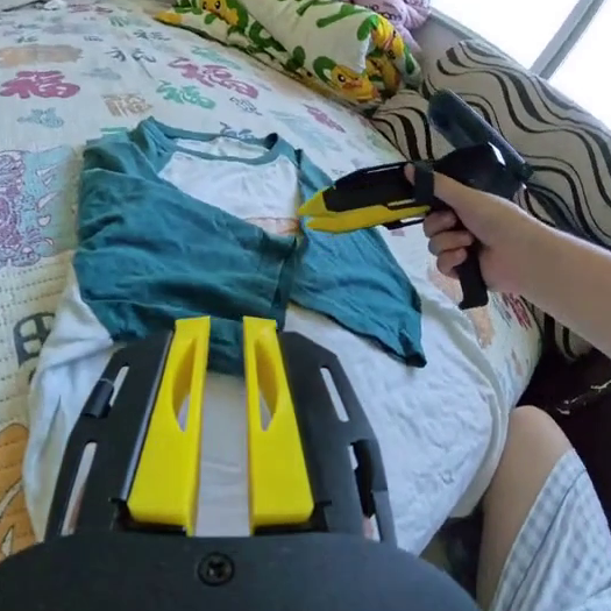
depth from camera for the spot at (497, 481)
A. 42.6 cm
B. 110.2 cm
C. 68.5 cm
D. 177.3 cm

A.

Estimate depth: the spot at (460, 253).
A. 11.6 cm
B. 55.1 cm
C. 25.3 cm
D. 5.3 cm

C.

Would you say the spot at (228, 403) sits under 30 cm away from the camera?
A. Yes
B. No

A.

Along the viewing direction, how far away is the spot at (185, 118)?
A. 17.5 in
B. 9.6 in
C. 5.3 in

A.

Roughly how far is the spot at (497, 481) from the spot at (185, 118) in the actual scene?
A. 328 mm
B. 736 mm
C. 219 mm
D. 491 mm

B.

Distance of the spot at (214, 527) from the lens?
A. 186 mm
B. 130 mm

A.

